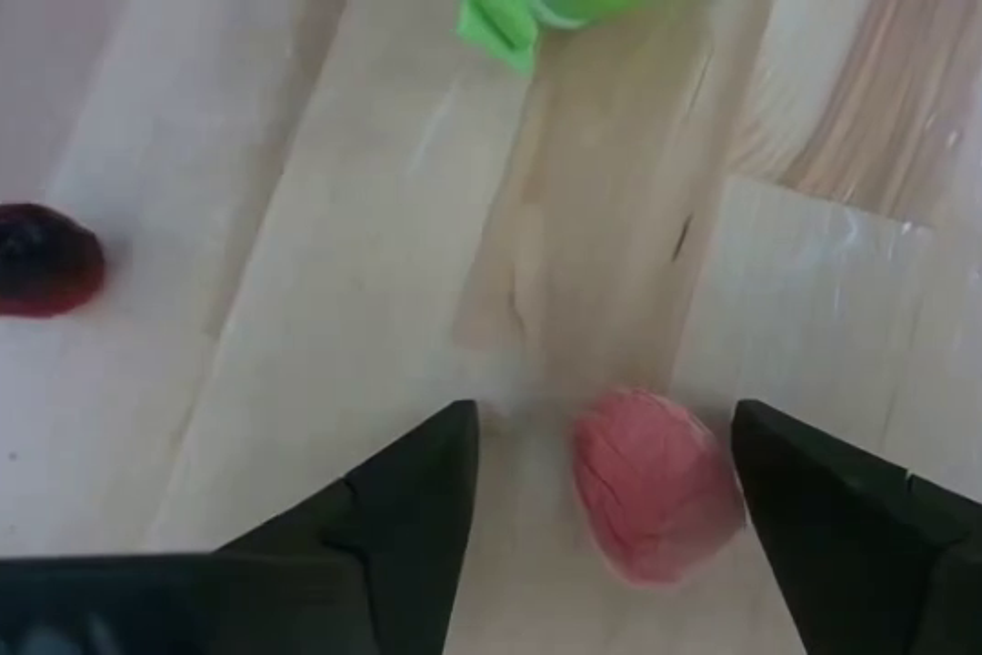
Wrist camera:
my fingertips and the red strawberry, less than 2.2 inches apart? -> nope
